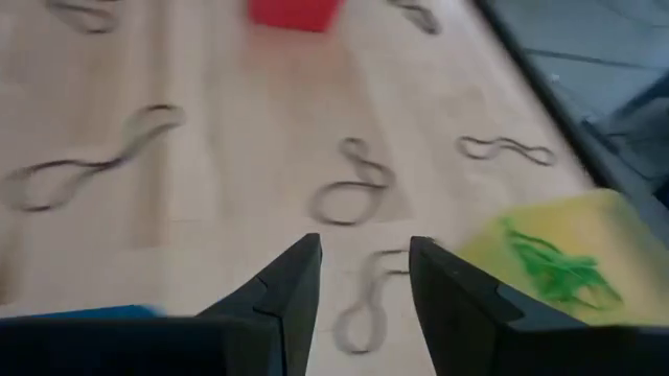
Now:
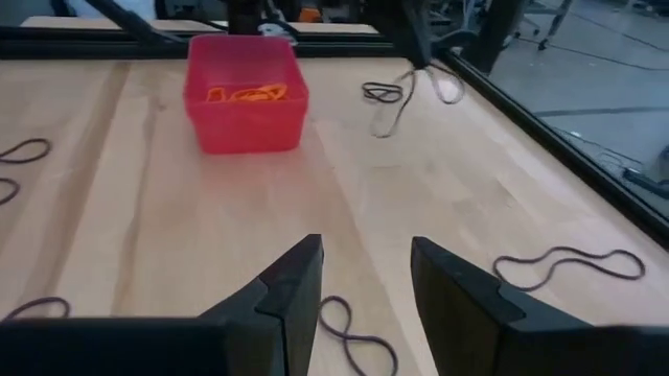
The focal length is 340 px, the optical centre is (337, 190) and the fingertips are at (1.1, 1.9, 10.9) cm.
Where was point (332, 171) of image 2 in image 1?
[355, 57]
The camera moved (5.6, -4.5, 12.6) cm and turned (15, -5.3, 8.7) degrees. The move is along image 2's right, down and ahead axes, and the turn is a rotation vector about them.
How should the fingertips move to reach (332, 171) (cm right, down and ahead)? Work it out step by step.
Same point in image 1: (355, 57)
Lens distortion: small
Corrected for the turn = (355, 57) rotated by (-15, 5.3, -8.7) degrees = (372, 148)
Parallax in x = 372 - 332 = 40 px
Pixels from centre = 372 - 337 = 35 px
Depth = (focal length * move right - pixels from centre * move ahead) / parallax = (340 * 5.6 - 35 * 12.6) / 40 = (1904 - 441) / 40 = 1463 / 40 = 36.6 cm
Right of the camera = (x - centre x) * depth / focal length = (332 - 337) * 36.6 / 340 = -0.5 cm
Down from the camera = (y - centre y) * depth / focal length = (171 - 190) * 36.6 / 340 = -2.0 cm
From the fingertips = (right, down, depth) - fingertips = (-0.5, -2.0, 36.6) - (1.1, 1.9, 10.9) = (-1.6, -3.9, 25.7) cm
Between the fingers? no
